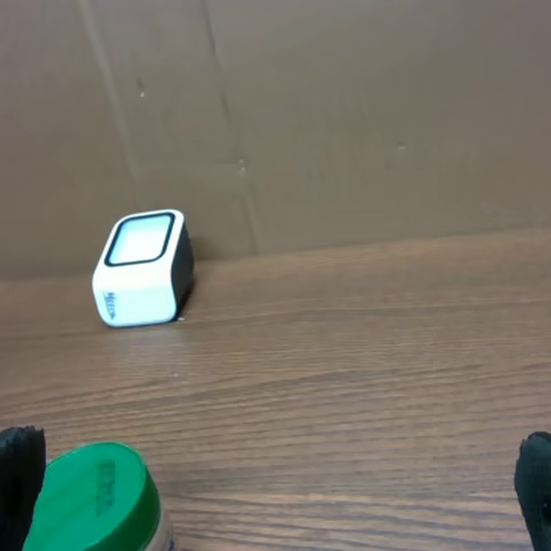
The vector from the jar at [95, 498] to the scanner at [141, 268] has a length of 31.9cm.
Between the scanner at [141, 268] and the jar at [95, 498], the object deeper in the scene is the scanner.
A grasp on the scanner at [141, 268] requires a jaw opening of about 10.8cm.
